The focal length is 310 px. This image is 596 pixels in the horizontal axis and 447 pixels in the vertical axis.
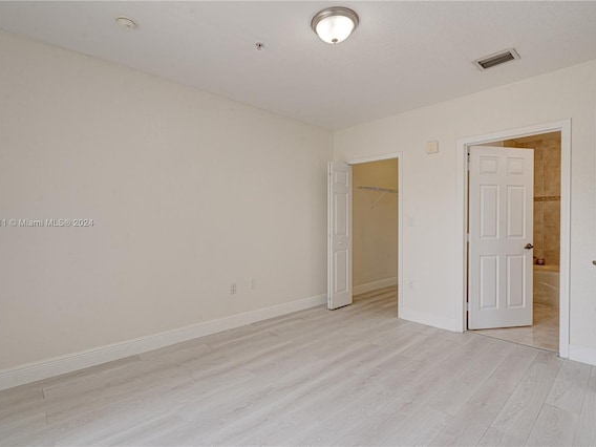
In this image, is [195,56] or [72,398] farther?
[195,56]

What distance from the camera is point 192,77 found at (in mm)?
3114

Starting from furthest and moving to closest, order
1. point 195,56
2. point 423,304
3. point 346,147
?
point 346,147 > point 423,304 > point 195,56

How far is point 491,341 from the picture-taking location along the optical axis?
3332 mm

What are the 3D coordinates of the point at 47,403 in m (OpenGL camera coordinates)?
(-1.76, -1.26, -2.18)

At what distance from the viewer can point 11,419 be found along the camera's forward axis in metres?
2.01

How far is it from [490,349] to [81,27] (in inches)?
177

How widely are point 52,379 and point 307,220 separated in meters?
3.28

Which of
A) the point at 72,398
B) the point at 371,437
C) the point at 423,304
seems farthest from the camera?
the point at 423,304

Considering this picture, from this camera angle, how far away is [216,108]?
11.8 ft

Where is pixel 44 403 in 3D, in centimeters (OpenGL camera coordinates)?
(-178, -126, -218)

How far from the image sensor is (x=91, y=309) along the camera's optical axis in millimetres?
2731

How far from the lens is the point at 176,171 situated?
10.7 feet

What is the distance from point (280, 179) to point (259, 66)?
163cm

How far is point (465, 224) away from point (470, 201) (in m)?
0.28

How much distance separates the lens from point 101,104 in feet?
9.13

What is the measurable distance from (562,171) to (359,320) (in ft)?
8.66

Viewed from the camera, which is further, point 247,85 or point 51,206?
point 247,85

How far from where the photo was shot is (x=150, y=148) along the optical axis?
3.07 metres

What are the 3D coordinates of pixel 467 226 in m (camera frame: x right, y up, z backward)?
(1.98, -0.03, -3.68)

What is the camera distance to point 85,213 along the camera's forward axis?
2702 millimetres

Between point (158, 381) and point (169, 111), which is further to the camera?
point (169, 111)

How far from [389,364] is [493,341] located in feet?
4.50
